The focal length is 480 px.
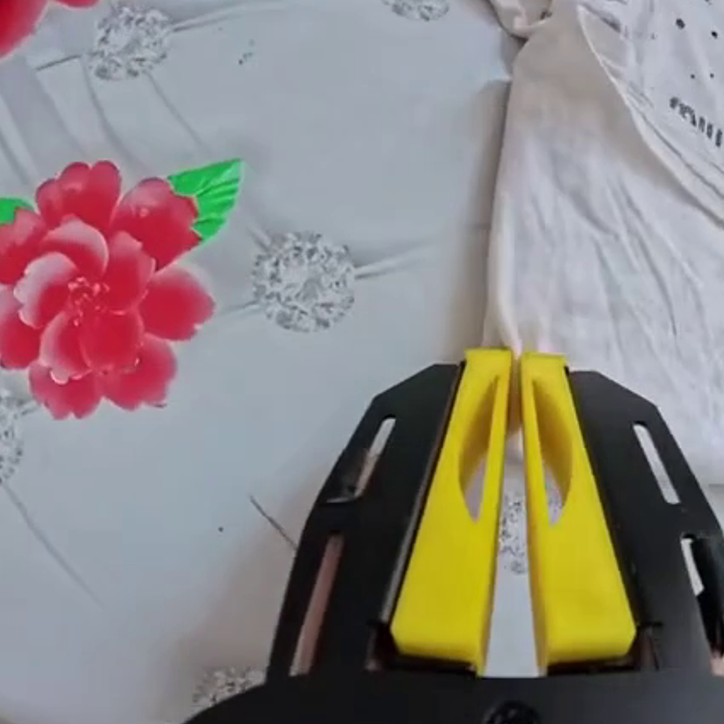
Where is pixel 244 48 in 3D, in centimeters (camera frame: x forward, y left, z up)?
(17.6, 5.7, 12.4)

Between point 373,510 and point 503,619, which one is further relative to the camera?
point 503,619

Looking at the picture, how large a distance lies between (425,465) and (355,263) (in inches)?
4.35

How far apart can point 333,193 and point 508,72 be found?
0.359ft

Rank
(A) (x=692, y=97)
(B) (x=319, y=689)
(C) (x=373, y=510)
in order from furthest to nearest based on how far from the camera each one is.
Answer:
(A) (x=692, y=97) > (C) (x=373, y=510) > (B) (x=319, y=689)

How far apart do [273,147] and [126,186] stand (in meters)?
0.06

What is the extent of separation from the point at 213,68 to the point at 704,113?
0.947 ft

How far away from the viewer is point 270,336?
0.17 m

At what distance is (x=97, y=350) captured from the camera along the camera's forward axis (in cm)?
16.2

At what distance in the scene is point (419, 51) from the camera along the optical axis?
0.19 meters

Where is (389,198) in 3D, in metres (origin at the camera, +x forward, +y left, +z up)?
(0.186, -0.009, 0.064)

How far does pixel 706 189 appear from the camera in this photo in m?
0.22

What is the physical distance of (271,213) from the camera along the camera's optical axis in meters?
0.18

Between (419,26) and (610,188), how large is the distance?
123mm

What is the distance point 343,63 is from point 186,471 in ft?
0.55

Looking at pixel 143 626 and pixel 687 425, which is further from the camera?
pixel 687 425

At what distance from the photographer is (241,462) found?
0.17 meters

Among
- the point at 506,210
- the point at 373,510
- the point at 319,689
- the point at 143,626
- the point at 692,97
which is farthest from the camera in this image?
the point at 692,97

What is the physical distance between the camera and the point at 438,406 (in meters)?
0.10

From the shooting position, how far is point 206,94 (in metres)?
0.17

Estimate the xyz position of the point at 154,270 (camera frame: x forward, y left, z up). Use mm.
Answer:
(168, 75, 31)

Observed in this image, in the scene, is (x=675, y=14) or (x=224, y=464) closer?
(x=224, y=464)

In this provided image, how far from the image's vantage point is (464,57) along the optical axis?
196 mm
